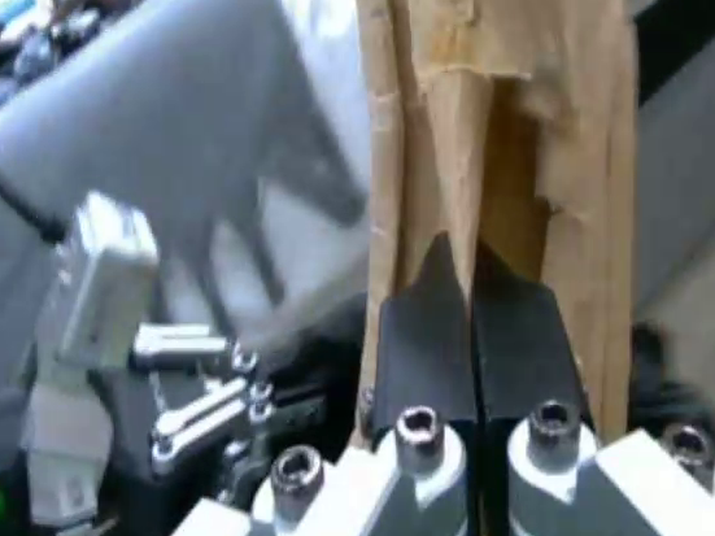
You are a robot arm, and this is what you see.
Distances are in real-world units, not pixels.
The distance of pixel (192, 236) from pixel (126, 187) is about 6.3 centimeters.
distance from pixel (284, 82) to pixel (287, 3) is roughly 5.4 centimeters
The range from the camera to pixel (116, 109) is 55.3 centimeters.
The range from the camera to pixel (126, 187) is 56.1 centimeters.
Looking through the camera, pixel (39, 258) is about 55.3 centimeters away.
